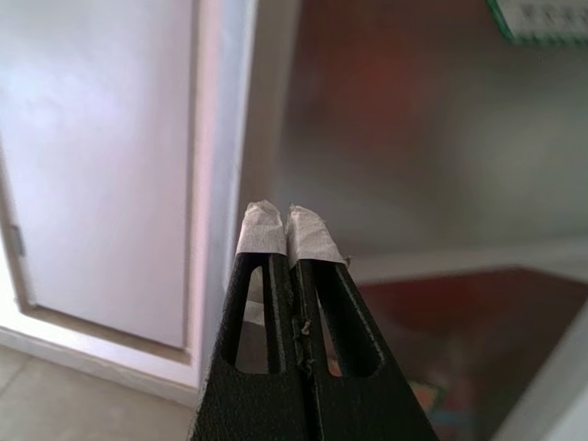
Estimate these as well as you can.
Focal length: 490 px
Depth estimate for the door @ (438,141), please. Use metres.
0.509 m

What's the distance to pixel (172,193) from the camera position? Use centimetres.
113.5 cm

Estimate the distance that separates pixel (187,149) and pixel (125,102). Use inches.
6.4 in

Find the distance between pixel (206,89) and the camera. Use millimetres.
947 mm

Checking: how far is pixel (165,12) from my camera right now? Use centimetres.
92.2 cm

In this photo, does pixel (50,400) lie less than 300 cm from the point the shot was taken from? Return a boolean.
true

